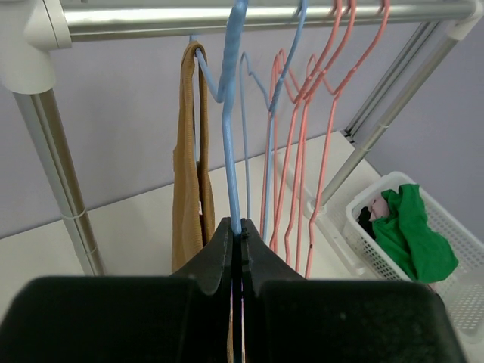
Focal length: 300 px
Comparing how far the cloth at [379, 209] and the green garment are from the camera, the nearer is the green garment.
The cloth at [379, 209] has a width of two inches.
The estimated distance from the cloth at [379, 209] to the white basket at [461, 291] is eleven inches.
